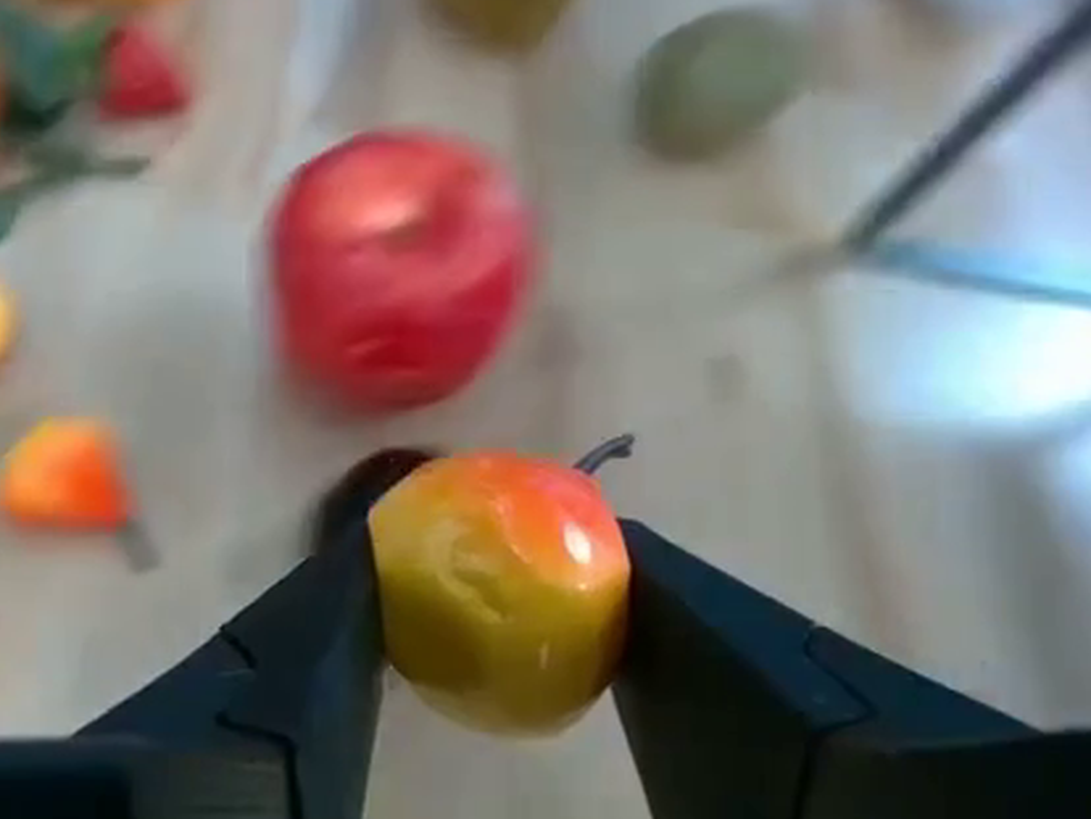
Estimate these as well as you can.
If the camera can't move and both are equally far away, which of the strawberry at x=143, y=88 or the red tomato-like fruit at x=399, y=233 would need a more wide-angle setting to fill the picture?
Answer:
the red tomato-like fruit
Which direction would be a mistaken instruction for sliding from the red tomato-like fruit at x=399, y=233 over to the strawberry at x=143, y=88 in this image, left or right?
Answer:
right
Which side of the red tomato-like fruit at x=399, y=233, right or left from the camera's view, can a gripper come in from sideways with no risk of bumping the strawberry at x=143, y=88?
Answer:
right
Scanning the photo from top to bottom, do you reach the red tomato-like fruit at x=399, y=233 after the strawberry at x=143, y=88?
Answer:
yes
